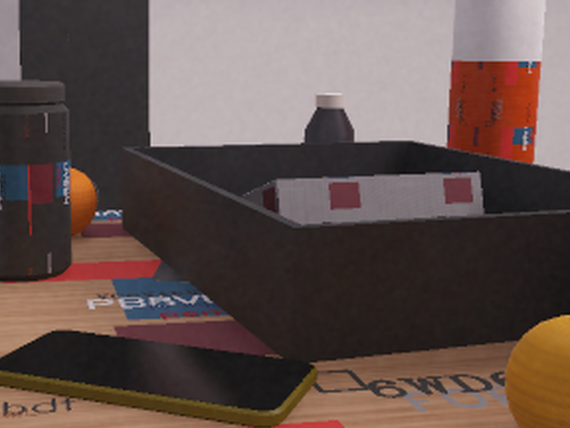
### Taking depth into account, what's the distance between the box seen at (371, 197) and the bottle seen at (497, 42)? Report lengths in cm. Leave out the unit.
27.0

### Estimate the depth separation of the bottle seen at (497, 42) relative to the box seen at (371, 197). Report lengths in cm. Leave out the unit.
17.5

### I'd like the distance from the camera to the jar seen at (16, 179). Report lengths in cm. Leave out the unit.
64.4

